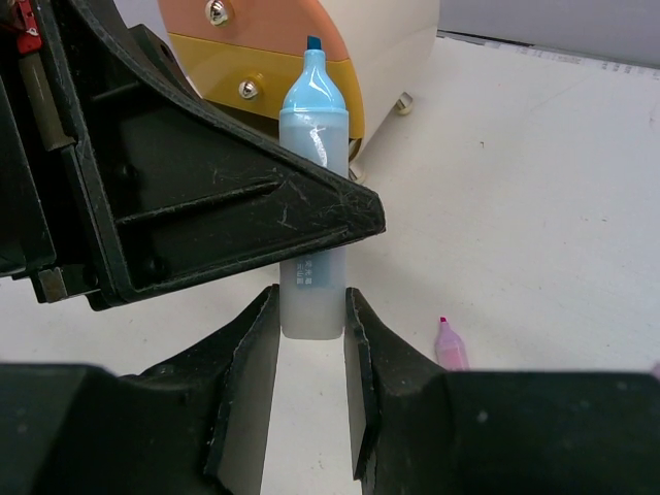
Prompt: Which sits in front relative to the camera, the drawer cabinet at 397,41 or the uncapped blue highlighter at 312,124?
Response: uncapped blue highlighter

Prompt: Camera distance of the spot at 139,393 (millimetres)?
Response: 42

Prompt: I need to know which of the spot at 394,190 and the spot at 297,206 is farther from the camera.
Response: spot at 394,190

